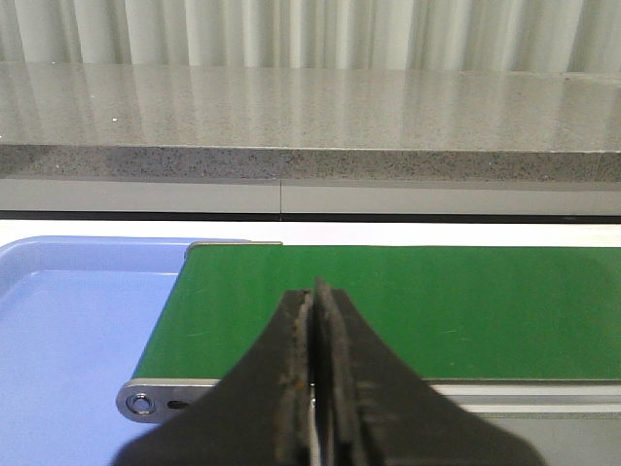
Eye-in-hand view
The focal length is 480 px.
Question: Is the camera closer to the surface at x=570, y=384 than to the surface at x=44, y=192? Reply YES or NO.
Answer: YES

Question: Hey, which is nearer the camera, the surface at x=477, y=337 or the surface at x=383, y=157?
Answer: surface at x=477, y=337

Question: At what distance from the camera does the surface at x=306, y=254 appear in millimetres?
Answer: 385

